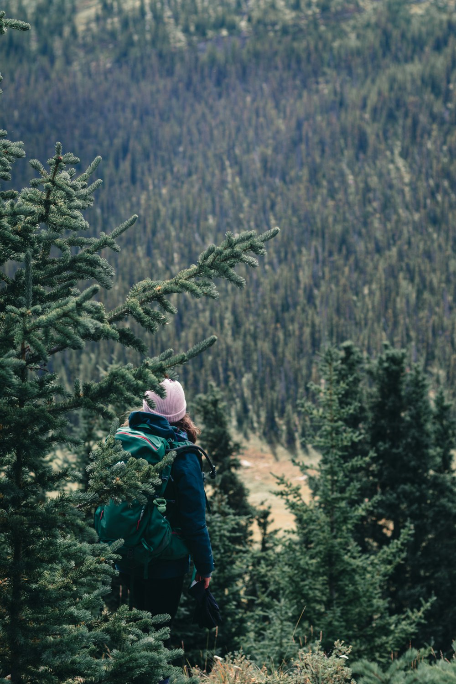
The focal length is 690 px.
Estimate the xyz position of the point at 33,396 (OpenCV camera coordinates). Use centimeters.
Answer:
(-138, 39, 490)

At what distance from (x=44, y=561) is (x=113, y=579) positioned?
36.4 ft

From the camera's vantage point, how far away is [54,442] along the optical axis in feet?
16.3

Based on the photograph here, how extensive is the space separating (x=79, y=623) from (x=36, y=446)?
135 centimetres

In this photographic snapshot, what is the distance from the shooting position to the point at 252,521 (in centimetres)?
3328

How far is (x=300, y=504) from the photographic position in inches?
637

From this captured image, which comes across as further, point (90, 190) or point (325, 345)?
point (325, 345)

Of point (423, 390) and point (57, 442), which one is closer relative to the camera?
point (57, 442)

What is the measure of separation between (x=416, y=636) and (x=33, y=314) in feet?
91.4

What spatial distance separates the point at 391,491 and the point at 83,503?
2815 cm

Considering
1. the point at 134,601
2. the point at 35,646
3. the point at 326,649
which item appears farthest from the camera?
the point at 326,649

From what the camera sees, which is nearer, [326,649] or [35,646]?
[35,646]

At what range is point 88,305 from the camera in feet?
16.0

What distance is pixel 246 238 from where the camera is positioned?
20.0 feet

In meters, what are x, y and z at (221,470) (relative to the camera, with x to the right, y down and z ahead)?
(-0.29, 5.57, 29.81)

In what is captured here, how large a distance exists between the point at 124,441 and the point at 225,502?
15.6 meters

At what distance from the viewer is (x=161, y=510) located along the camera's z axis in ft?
18.9

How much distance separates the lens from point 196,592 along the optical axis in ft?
20.3

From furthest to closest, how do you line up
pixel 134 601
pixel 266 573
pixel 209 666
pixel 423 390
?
pixel 423 390, pixel 266 573, pixel 209 666, pixel 134 601

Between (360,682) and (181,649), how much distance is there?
11.1ft

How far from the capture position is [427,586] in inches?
1203

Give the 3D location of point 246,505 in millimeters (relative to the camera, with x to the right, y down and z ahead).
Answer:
(864, 7669, 32156)

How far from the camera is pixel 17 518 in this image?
477 centimetres
